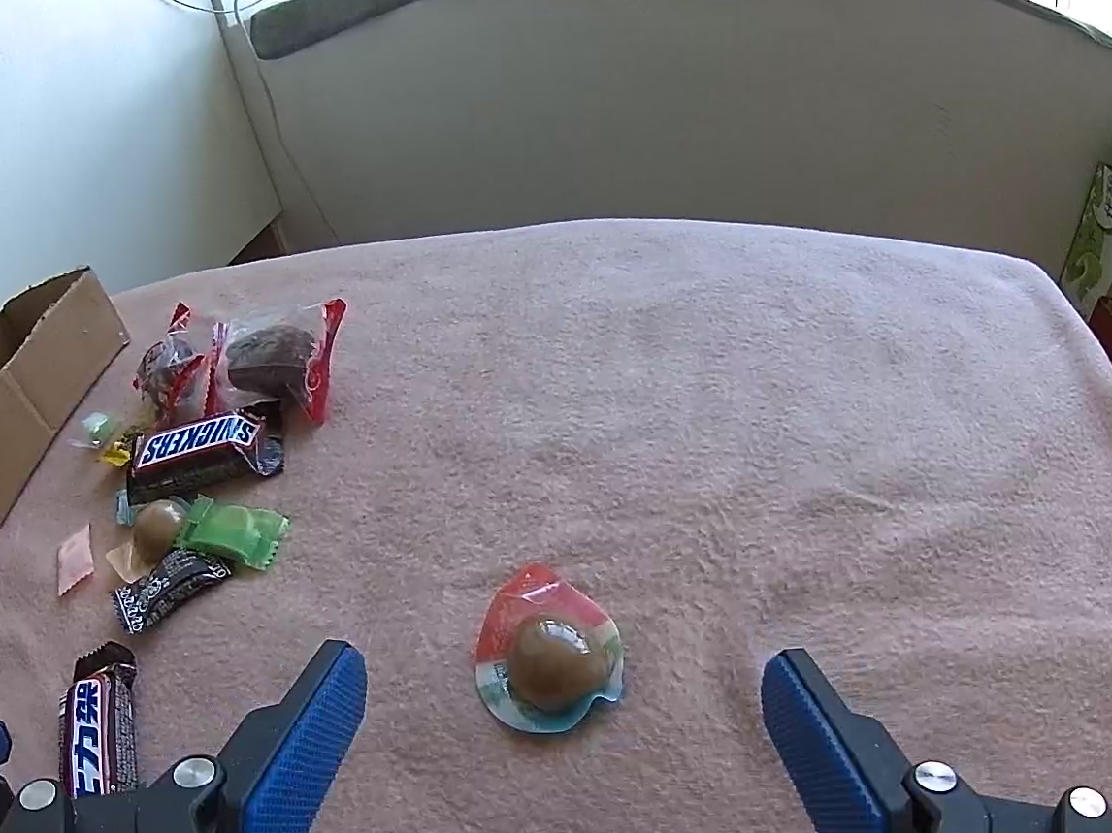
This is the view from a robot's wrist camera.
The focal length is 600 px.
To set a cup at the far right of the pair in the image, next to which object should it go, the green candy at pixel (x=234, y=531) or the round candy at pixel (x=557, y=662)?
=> the round candy
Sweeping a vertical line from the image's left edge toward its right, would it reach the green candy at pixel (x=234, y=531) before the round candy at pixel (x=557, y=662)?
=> yes
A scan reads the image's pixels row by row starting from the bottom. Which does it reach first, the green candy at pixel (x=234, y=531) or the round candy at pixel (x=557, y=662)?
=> the round candy
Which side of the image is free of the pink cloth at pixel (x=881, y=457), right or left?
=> left
